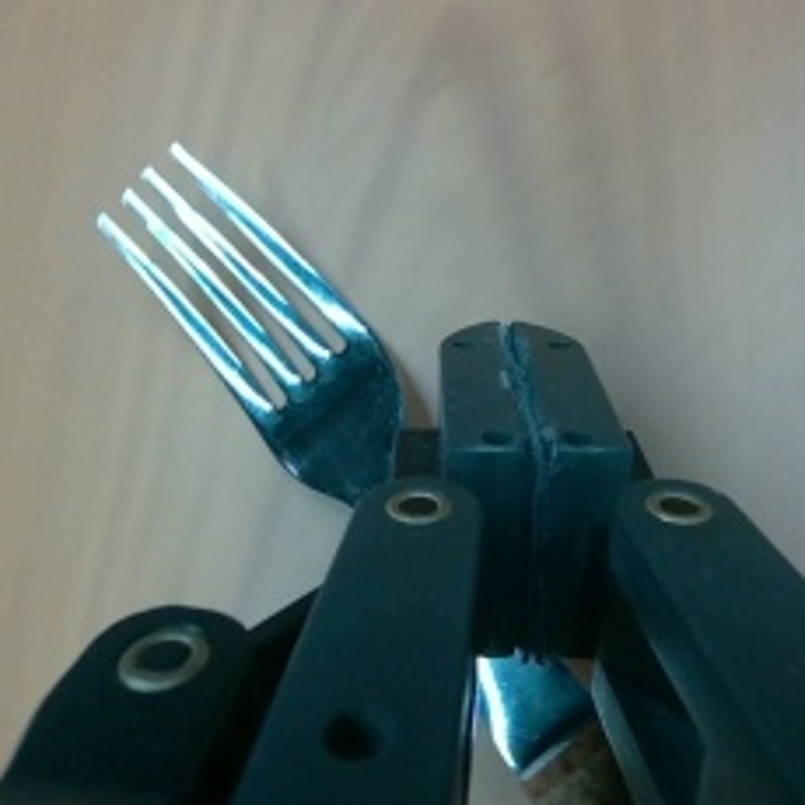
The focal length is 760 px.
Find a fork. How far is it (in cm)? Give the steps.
Location: (316, 397)
Edge pixels: (210, 365), (323, 278)
Size in pixels = sqrt((323 - 210)**2 + (365 - 278)**2) = 143 px
True size ~ 2.5 cm
Depth = focal length * true size / size in pixels = 760 * 2.5 / 143 = 13.3 cm
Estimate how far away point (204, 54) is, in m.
0.142
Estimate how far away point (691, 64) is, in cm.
11.3
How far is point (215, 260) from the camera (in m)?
0.133
